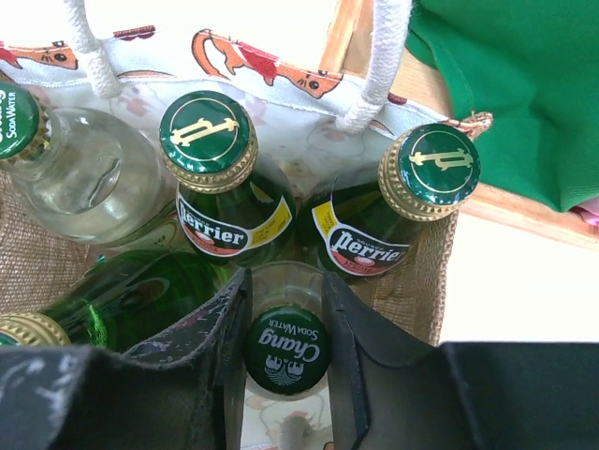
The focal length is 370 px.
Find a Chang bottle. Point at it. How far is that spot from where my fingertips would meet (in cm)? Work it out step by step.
Where the fingertips would meet: pixel (290, 277), depth ≈ 14.9 cm
Chang bottle: pixel (90, 178), depth ≈ 15.2 cm
Forward = object depth − fingertip depth = 15.2 − 14.9 = 0.3 cm
Right of the fingertips ≈ -8.4 cm
Down from the fingertips ≈ -4.1 cm
Straight-line distance = √(forward² + right² + down²) = √(0.3² + (-8.4)² + (-4.1)²) = 9.4 cm
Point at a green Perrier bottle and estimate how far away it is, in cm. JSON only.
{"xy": [136, 292], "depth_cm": 16.0}
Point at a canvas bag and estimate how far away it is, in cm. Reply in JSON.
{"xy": [321, 122], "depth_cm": 17.8}
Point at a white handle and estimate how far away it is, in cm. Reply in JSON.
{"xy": [386, 63], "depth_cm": 11.9}
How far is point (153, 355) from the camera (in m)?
0.069
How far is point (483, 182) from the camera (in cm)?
25.7
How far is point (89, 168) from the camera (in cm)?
14.9
